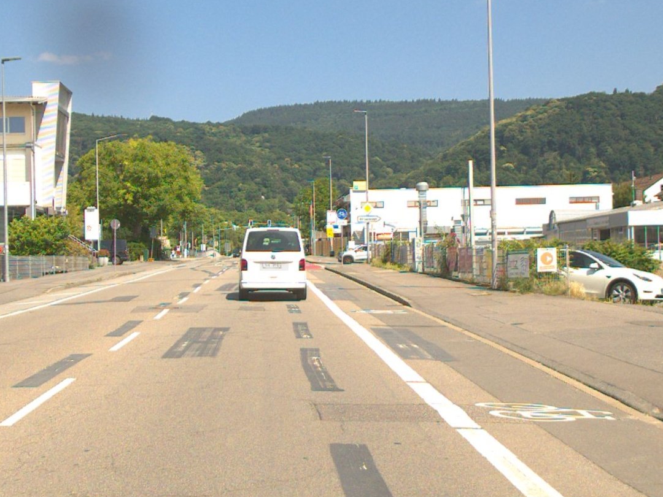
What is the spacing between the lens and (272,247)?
87.8 feet

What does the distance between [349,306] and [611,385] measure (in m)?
13.9

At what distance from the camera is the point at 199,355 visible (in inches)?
541

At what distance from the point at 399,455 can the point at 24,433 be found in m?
3.04

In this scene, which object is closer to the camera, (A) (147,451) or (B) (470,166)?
(A) (147,451)

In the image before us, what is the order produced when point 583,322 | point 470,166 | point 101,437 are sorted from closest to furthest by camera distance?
1. point 101,437
2. point 583,322
3. point 470,166

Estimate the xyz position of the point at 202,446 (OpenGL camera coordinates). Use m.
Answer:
(-0.98, -1.44, -7.51)

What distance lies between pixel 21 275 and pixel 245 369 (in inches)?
1404

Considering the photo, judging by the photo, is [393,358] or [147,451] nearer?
[147,451]

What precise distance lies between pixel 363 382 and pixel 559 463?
4.26m

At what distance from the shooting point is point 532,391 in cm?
1097

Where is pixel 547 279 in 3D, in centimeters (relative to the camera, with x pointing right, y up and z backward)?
(590, -81, -2747)

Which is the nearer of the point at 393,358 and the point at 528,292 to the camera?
the point at 393,358

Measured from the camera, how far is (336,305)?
2511 cm

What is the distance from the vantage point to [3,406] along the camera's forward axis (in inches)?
366

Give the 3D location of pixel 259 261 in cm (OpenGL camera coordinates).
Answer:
(-196, -32, -2667)

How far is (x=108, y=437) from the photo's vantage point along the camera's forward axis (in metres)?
7.84

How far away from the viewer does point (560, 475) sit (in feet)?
22.4

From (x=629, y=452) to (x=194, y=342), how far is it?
8.86 m

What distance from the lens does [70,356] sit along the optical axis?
13.6 m

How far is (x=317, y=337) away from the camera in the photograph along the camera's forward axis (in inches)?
642

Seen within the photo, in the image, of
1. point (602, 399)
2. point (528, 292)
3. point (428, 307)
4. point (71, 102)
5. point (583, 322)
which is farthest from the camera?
point (71, 102)

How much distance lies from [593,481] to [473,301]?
17874mm
